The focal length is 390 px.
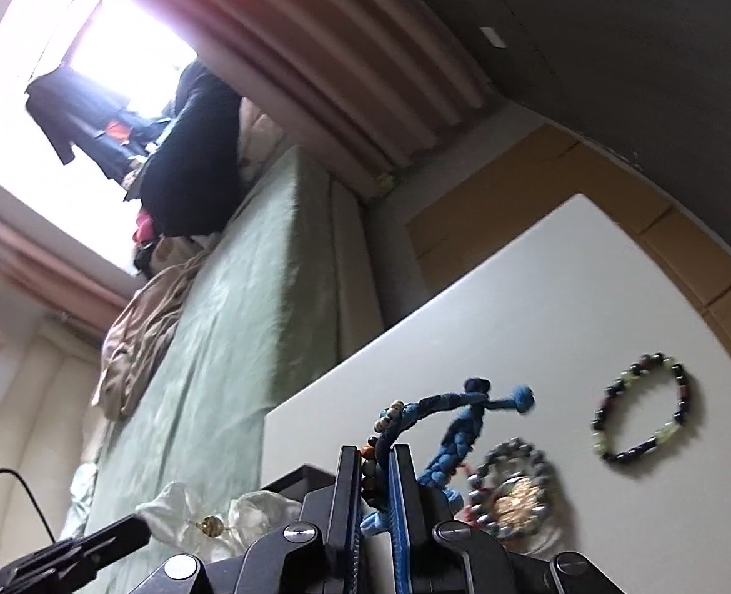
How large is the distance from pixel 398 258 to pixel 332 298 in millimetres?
525

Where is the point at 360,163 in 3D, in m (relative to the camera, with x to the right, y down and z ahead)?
(-0.021, -0.584, 1.618)

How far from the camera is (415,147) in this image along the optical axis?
1.589m

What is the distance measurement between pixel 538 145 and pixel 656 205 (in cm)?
54.5

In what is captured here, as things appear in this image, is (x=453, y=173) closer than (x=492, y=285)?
No

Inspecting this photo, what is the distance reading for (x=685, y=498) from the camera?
125mm

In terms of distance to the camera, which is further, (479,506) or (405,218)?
(405,218)

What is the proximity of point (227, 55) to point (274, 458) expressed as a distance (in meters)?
1.459

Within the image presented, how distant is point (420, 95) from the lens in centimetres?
143.9

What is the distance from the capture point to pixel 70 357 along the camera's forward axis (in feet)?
6.443

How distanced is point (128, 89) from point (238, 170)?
1.312m

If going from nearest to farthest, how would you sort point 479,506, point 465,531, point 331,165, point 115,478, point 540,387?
point 465,531 → point 479,506 → point 540,387 → point 115,478 → point 331,165

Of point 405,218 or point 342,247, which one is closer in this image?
point 342,247

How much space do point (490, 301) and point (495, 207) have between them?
0.898m

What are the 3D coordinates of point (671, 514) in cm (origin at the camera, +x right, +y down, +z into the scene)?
(15.8, 10.3, 12.6)

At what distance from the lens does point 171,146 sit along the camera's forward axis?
4.674ft

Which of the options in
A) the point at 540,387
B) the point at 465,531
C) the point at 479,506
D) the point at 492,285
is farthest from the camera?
the point at 492,285

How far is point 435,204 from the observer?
1.367 m

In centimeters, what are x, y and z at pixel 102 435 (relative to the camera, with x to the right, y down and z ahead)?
(-135.6, 64.2, 153.9)

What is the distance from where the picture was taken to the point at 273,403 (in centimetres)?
50.5

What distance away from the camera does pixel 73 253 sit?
1.768 meters

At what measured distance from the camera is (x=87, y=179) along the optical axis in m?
1.903

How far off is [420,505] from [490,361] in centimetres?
20.9
